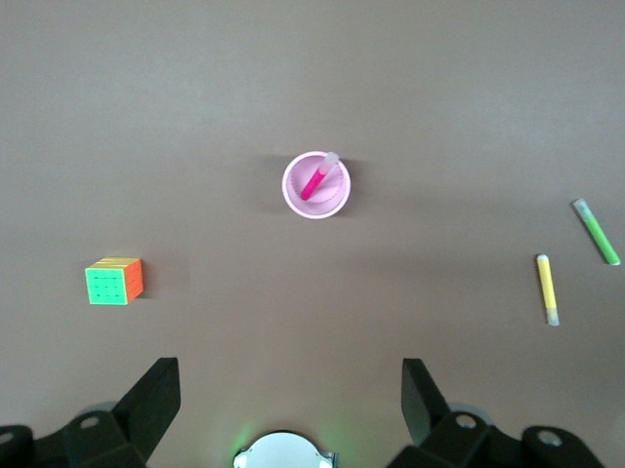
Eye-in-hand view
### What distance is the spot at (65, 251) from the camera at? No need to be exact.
63 centimeters

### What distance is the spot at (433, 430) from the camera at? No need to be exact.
10 centimeters

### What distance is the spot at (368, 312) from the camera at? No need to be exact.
65 centimeters

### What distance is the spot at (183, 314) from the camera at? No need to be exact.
66 centimeters

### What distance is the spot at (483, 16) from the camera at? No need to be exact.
54 centimeters

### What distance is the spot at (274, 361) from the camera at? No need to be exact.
68 centimeters

